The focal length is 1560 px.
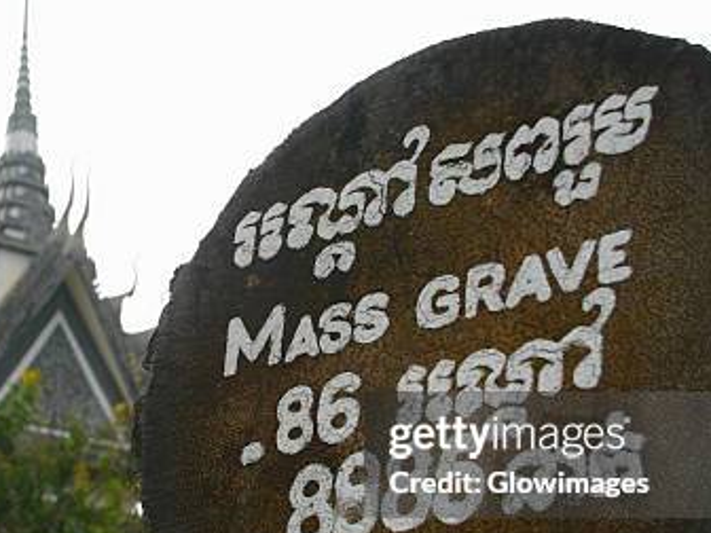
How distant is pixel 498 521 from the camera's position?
90.1 inches

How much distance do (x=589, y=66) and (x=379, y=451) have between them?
685mm

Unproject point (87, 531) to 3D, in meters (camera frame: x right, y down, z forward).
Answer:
(-2.06, 2.05, 11.92)

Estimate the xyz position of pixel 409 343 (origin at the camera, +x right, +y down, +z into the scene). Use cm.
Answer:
(9, 12, 248)

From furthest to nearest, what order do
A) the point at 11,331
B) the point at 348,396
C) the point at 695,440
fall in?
the point at 11,331 > the point at 348,396 > the point at 695,440

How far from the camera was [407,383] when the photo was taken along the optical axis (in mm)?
2449

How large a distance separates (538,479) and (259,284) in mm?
715

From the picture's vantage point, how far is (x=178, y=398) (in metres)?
2.76

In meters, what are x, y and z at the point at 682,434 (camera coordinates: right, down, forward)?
(0.44, 0.23, 2.16)

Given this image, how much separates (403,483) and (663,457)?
1.41 ft

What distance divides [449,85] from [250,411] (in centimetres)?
64

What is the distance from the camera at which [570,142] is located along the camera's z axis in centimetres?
245

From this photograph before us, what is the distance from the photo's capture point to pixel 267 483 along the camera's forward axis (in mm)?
2561

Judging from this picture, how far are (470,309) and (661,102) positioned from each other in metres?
0.42

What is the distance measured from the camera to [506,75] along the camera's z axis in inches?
101

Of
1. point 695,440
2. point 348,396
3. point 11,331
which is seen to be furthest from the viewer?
point 11,331

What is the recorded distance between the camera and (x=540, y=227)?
2420 mm

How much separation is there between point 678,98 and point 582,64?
0.19 m

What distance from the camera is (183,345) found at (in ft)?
9.22

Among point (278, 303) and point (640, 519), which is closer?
point (640, 519)

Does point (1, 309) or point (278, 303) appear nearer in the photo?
point (278, 303)

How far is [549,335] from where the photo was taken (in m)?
2.33

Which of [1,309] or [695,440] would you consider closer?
[695,440]
